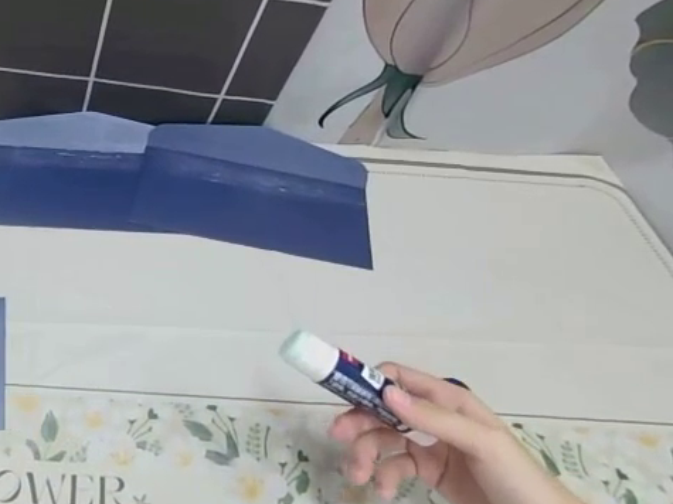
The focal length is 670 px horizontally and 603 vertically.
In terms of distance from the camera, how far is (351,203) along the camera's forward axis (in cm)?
66.8

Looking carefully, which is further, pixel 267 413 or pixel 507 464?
pixel 267 413

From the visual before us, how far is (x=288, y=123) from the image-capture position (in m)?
0.679

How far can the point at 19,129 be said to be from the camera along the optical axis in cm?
57.9

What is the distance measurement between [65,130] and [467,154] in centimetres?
41.7

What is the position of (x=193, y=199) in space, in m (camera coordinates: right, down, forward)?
(-0.125, -0.050, 0.609)

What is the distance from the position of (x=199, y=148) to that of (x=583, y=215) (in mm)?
372

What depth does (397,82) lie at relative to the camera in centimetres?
68.0

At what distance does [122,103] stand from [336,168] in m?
0.218

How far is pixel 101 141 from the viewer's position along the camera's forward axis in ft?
2.005

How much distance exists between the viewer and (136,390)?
48.2 centimetres

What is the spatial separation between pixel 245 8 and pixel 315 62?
10.2 cm

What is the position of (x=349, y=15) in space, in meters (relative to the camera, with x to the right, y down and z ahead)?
(0.015, -0.224, 0.586)

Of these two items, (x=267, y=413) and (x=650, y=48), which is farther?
(x=650, y=48)

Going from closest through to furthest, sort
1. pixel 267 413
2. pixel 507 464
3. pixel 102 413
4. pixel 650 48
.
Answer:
pixel 507 464, pixel 102 413, pixel 267 413, pixel 650 48

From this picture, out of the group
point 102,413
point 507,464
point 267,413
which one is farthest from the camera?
point 267,413

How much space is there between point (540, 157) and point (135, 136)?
422mm

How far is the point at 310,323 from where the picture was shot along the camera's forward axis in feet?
1.861

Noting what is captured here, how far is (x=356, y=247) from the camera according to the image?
2.092 feet

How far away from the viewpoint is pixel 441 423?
398 millimetres

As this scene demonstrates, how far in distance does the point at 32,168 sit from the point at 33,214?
0.059 m

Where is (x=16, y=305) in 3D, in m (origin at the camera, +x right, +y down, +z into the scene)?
(-0.237, 0.052, 0.479)
